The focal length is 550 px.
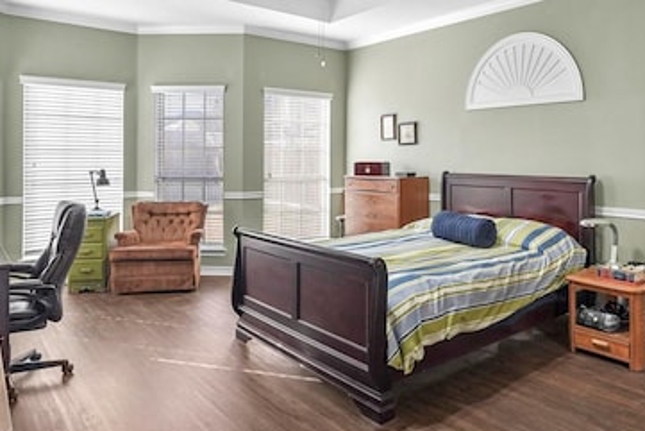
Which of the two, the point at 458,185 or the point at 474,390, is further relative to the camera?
the point at 458,185

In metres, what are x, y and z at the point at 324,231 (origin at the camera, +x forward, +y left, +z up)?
(6.91, -0.05, -0.17)

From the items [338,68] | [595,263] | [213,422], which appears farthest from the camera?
[338,68]

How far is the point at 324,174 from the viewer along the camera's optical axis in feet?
22.6

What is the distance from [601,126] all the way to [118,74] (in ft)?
16.3

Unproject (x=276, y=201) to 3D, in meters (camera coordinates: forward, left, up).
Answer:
(6.56, 0.51, 0.19)

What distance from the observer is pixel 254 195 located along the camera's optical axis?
6.37m

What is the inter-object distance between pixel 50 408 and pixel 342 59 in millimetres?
4904

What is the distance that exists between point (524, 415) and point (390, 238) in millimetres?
1887

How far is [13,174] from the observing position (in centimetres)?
579

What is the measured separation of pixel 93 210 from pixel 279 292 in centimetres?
324

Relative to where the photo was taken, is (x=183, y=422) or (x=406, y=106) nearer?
(x=183, y=422)

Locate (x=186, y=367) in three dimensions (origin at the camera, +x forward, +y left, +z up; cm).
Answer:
(378, 83, -94)

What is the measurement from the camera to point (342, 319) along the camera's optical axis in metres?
3.18

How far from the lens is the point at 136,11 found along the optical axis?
216 inches

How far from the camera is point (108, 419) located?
123 inches

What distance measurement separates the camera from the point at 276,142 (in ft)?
21.3

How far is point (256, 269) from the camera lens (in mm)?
4047

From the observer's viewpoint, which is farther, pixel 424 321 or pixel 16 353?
pixel 16 353

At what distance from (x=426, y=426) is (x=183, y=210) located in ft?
13.0

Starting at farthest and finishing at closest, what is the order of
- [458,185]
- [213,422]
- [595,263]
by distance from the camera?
1. [458,185]
2. [595,263]
3. [213,422]

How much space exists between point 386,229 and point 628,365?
258 centimetres

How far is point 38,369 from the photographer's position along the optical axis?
12.3 feet
